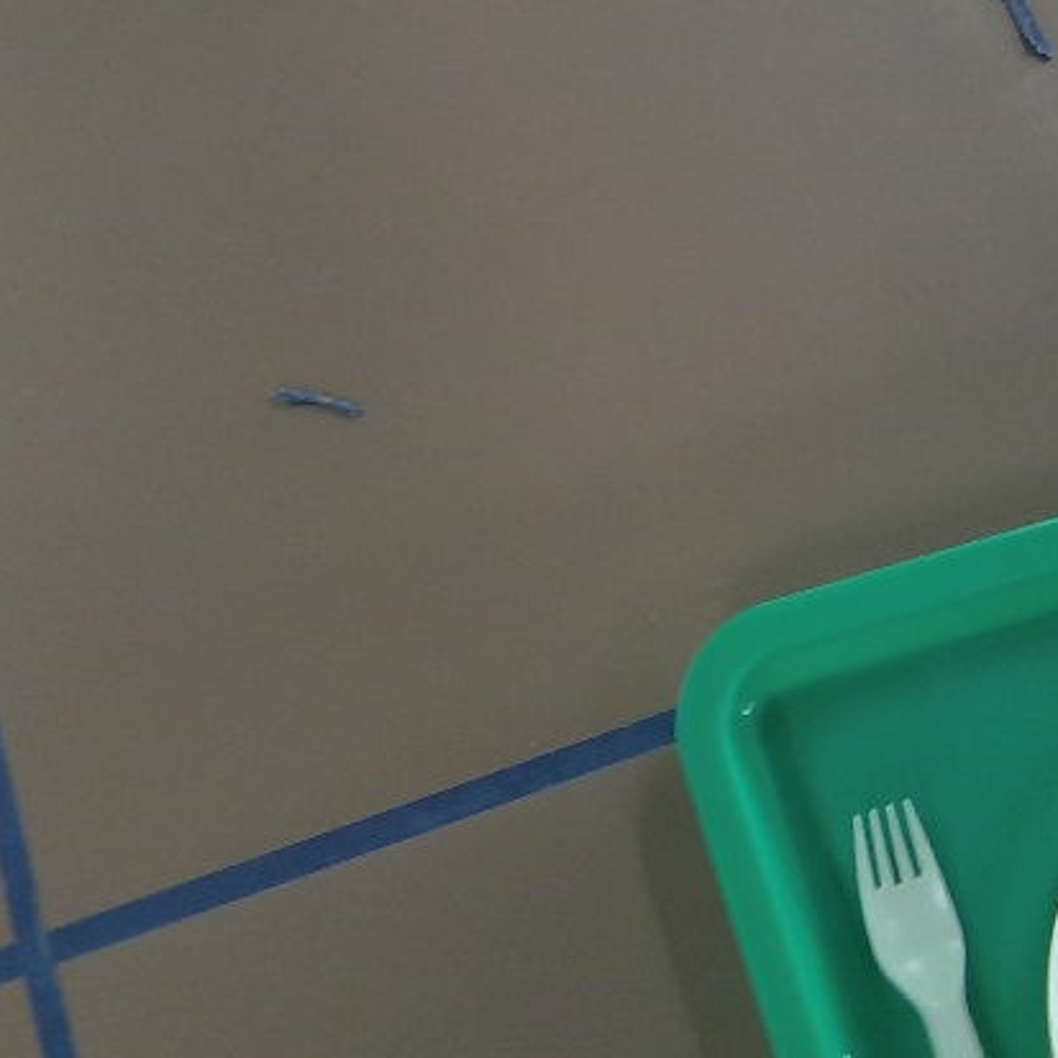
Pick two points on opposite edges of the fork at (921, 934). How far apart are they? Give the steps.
Physical size: about 2.5 cm
Edges: (875, 950), (957, 922)
Apparent size = sqrt((957 - 875)^2 + (950 - 922)^2) = 87 px
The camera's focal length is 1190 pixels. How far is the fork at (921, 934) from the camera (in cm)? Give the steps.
Distance = focal length * physical size / apparent size = 1190 * 2.5 / 87 = 34.2 cm
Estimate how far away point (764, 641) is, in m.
0.338
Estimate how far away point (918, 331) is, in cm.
39.5
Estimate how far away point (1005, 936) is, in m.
0.347
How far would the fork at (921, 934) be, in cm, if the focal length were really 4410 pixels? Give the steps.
Distance = focal length * physical size / apparent size = 4410 * 2.5 / 87 = 126.7 cm
